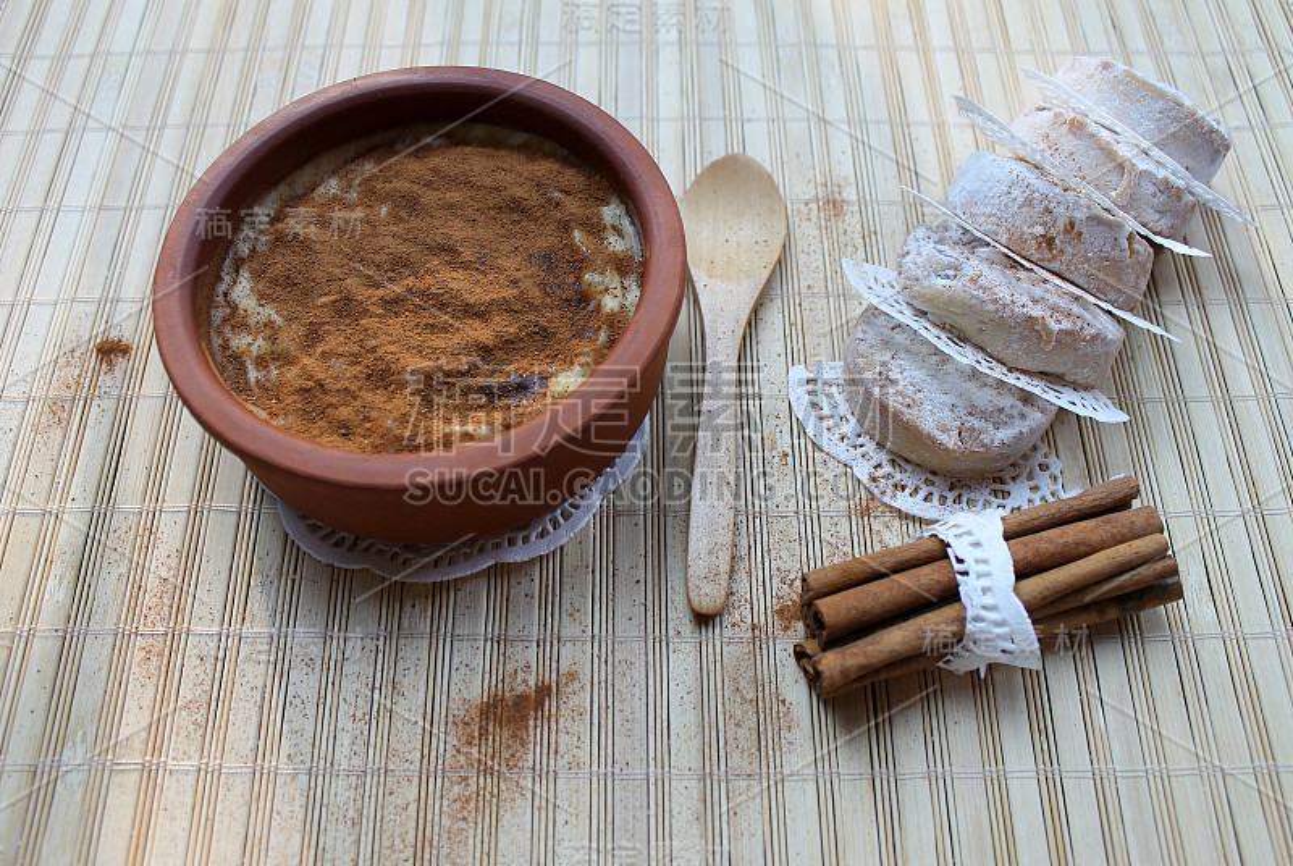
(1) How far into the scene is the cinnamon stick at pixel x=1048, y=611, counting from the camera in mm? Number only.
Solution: 322
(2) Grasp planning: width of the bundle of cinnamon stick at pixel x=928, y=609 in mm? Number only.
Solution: 32
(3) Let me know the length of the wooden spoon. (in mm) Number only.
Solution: 124
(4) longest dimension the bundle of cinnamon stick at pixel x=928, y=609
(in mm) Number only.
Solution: 89
